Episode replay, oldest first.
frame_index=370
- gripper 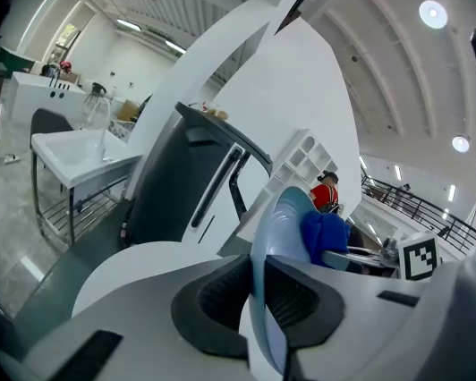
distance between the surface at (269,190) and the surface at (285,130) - 3.3 ft.
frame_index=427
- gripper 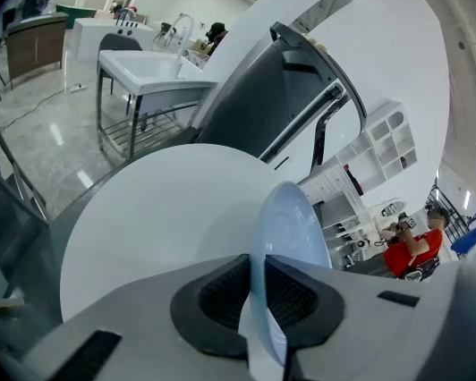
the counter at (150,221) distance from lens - 0.4 ft.
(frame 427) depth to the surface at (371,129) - 3.7 ft.
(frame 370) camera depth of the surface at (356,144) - 7.1 ft.
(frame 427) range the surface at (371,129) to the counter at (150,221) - 7.1 ft.
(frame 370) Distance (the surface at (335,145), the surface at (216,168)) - 8.4 ft.
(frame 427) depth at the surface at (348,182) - 4.4 ft.
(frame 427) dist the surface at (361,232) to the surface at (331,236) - 2.5 ft.
